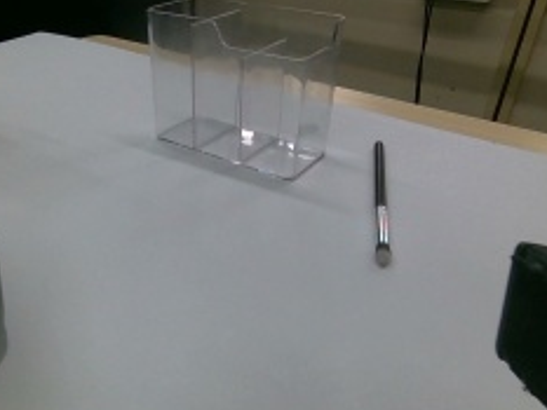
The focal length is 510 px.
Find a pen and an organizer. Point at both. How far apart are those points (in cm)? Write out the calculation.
Pen: pixel (381, 254), depth ≈ 28.0 cm
Organizer: pixel (242, 55), depth ≈ 32.7 cm
Gap across the image ≈ 14.5 cm
Depth gap = 32.7 − 28.0 = 4.7 cm
Total distance = √(gap across the image² + depth gap²) = √(14.5² + 4.7²) = 15.2 cm
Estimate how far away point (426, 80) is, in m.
1.435
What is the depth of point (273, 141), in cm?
34.6
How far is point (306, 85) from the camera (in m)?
0.318
